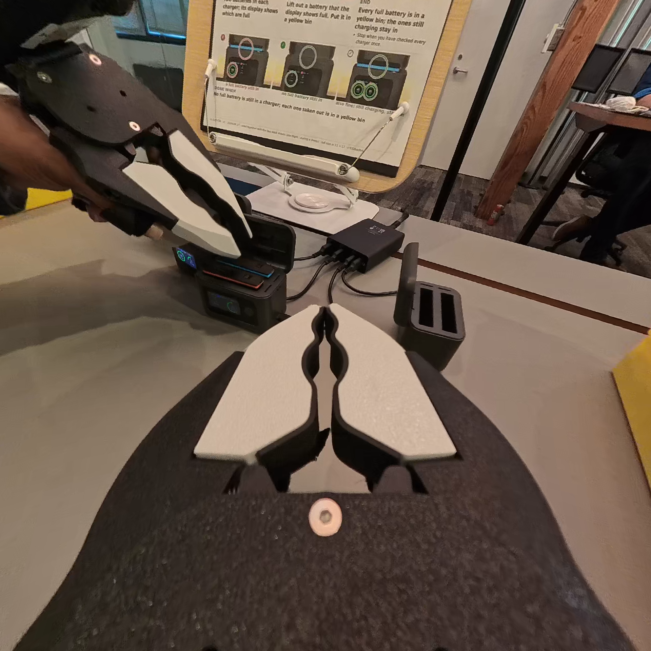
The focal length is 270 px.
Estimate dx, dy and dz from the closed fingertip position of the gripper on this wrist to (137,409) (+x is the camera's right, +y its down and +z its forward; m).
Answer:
(-0.141, 0.072, 0.061)

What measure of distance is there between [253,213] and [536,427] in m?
0.467

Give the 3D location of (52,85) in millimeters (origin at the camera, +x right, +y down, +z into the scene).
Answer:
(-153, -135, 153)

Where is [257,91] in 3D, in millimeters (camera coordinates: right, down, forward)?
(-87, -299, 349)

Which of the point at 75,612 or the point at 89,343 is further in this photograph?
the point at 89,343

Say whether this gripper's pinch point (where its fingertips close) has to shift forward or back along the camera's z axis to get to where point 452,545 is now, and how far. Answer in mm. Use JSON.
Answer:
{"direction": "back", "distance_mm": 98}

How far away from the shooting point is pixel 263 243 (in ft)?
0.876

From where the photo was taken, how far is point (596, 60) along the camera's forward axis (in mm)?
2511

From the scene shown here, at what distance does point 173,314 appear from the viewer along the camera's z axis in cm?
27.8

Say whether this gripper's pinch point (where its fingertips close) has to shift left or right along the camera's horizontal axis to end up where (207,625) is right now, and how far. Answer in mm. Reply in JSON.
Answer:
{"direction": "left", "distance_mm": 17}

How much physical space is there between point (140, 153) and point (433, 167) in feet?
12.182

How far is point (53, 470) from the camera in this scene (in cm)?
17.2

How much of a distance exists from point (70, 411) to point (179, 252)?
0.178 meters

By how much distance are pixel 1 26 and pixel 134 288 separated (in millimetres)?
203

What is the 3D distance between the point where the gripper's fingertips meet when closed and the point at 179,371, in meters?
0.159

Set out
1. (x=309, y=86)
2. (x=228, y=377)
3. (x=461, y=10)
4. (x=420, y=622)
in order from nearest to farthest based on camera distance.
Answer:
1. (x=420, y=622)
2. (x=228, y=377)
3. (x=461, y=10)
4. (x=309, y=86)

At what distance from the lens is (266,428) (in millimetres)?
69

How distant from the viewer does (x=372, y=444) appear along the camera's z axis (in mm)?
66

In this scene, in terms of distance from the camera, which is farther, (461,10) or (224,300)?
(461,10)

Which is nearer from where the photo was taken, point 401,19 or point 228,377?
point 228,377

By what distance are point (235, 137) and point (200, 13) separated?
0.156 meters

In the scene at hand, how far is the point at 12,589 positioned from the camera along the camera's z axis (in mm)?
135

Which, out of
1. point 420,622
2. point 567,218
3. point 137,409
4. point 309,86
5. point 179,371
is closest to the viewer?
point 420,622

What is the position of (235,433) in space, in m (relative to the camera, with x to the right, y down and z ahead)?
(-0.023, 0.027, 0.068)

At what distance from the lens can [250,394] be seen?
79 mm

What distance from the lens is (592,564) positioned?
6.48 inches

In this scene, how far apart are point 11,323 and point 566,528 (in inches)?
18.43
